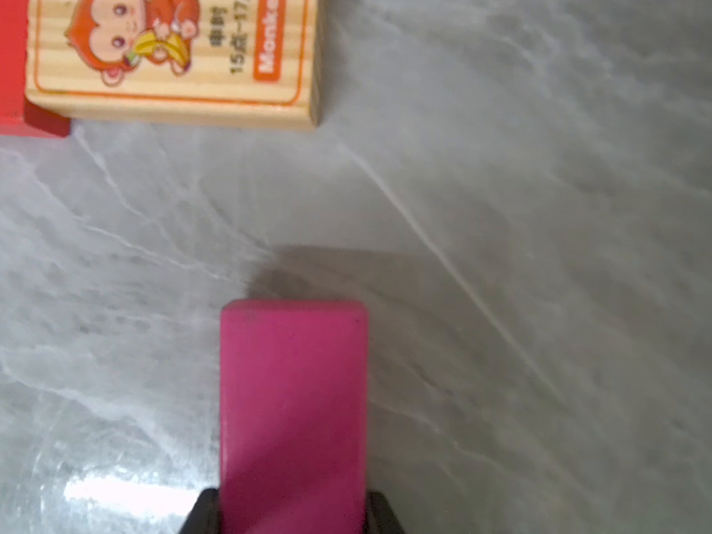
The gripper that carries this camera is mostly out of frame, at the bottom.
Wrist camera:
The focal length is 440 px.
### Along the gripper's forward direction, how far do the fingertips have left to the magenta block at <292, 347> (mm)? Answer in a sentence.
The approach depth from the fingertips to the magenta block at <292, 347> is about 5 millimetres.

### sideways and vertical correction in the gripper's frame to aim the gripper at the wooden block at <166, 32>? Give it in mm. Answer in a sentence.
Aligning the claw with the wooden block at <166, 32> in the gripper frame takes 26 millimetres left and 88 millimetres up.

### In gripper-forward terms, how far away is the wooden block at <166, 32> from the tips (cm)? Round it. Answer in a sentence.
In the pointing direction, the distance still to close between the jaws and the wooden block at <166, 32> is 3 centimetres.

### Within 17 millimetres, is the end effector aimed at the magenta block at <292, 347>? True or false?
false

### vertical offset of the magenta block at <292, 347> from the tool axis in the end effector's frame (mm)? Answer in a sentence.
The gripper's vertical error to the magenta block at <292, 347>, expressed in its own frame, is 38 millimetres up.

